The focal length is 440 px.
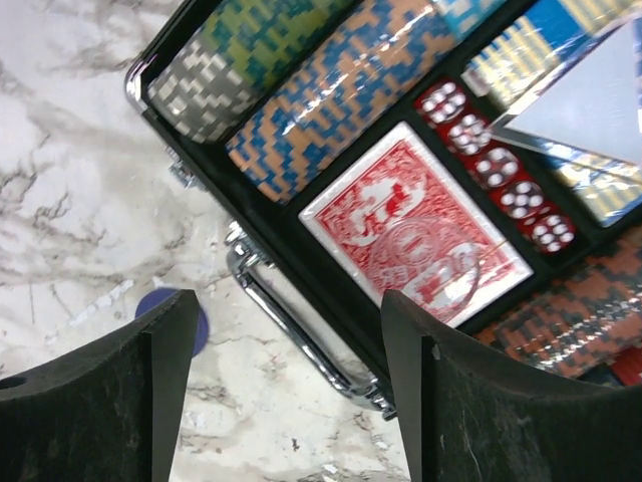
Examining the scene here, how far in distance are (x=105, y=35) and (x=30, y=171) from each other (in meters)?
0.096

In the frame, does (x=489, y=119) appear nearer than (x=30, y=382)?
No

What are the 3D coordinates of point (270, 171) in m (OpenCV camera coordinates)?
(-0.022, -0.030, 0.186)

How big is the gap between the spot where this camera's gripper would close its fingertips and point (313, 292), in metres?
0.058

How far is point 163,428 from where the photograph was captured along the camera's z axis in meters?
0.109

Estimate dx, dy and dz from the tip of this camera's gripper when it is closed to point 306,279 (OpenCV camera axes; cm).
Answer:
(0.3, -0.2, 5.0)

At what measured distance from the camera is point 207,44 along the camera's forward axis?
177 millimetres

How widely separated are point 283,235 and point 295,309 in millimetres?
63

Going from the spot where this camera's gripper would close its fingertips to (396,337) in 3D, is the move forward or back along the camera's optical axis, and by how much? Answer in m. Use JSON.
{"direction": "back", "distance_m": 0.024}

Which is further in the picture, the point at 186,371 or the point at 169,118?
the point at 169,118

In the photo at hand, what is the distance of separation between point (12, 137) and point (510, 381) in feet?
0.978

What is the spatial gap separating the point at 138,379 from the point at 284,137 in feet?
0.381

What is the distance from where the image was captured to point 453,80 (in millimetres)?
184

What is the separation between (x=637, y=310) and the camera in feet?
0.568

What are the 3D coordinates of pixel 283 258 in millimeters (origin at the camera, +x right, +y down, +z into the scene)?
(-18, 8, 204)

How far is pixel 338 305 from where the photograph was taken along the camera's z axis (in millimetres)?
199

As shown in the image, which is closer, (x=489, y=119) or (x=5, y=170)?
(x=489, y=119)

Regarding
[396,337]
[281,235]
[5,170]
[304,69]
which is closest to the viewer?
[396,337]

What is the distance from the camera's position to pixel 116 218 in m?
0.256

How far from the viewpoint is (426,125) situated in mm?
192

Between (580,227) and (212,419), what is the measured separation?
0.772 ft

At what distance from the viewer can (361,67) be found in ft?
0.556

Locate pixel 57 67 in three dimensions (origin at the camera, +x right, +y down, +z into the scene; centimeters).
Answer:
(-15.0, -9.8, 24.1)

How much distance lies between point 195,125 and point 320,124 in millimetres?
56

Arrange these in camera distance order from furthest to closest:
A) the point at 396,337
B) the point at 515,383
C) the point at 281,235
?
the point at 281,235, the point at 396,337, the point at 515,383

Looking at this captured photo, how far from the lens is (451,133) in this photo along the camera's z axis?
0.187 metres

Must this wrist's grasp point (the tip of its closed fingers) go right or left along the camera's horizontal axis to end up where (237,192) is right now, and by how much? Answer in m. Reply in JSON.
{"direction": "left", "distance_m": 0.029}
